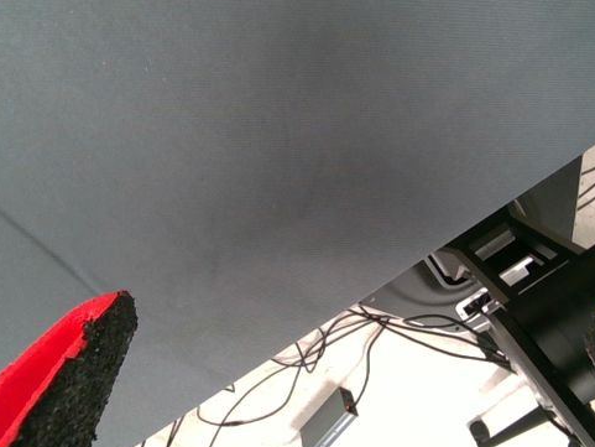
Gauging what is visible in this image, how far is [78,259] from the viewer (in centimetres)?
21.2

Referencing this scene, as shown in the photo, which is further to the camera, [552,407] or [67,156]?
[552,407]

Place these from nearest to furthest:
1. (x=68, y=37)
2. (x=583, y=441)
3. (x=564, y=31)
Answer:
(x=68, y=37) < (x=564, y=31) < (x=583, y=441)

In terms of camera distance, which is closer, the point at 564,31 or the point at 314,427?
the point at 564,31

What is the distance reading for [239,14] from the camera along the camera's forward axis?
0.178 meters

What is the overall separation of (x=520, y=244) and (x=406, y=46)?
663mm

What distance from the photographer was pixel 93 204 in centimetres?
20.2

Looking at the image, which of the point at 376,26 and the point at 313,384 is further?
the point at 313,384

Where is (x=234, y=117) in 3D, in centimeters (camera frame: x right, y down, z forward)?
(-2.6, -4.3, 19.5)

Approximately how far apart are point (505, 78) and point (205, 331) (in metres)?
0.182

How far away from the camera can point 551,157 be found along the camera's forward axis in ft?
0.739

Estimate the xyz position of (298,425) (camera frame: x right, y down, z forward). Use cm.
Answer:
(0.5, 60.5, 146.9)

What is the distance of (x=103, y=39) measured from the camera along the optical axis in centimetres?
17.5

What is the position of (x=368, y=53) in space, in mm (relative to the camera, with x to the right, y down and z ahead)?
(29, -69, 192)

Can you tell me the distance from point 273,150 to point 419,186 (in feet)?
0.231

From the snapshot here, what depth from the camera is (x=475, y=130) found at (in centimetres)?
21.4

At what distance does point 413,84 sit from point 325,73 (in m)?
0.039

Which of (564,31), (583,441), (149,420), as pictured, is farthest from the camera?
(583,441)

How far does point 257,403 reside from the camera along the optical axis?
4.606ft

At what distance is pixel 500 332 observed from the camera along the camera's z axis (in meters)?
0.516

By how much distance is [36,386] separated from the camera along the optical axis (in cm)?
7.1

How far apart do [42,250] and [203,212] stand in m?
0.069

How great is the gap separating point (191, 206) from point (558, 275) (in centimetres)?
46.4
